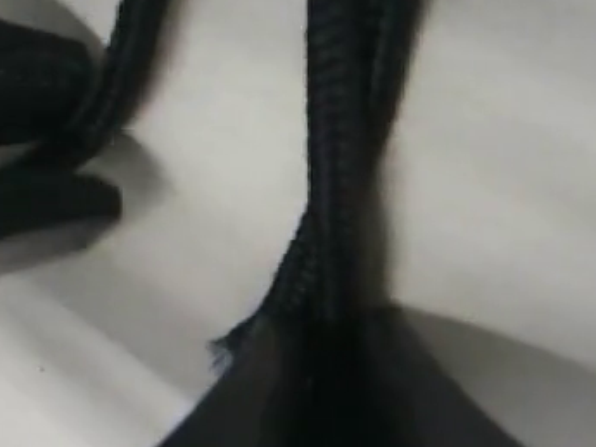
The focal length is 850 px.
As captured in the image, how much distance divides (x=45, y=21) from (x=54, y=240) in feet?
0.119

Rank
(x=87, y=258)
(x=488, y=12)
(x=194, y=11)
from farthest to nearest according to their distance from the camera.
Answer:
(x=87, y=258)
(x=194, y=11)
(x=488, y=12)

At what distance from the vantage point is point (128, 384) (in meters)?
0.157

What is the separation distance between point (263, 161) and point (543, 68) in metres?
0.043

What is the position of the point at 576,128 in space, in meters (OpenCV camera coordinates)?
(0.032, -0.011, 0.097)

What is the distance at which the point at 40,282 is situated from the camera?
16.1cm

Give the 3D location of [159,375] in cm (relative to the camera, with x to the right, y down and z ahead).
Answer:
(-2.4, 2.7, 15.2)

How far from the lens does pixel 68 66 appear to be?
0.421 feet

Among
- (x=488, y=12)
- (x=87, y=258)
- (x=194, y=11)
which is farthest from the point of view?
(x=87, y=258)

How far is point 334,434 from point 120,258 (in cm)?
5.1

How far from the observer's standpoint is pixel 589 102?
95 mm

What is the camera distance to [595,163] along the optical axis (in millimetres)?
97

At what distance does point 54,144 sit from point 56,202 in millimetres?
18

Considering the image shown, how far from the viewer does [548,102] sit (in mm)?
97

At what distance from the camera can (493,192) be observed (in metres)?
0.105

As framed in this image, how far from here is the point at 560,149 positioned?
9.9 centimetres

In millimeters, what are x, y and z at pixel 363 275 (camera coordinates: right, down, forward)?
(9, 7, 115)

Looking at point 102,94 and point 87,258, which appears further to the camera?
point 87,258

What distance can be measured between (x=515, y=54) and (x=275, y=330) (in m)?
0.045

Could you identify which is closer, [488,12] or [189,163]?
[488,12]

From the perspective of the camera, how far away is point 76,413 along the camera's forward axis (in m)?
0.169
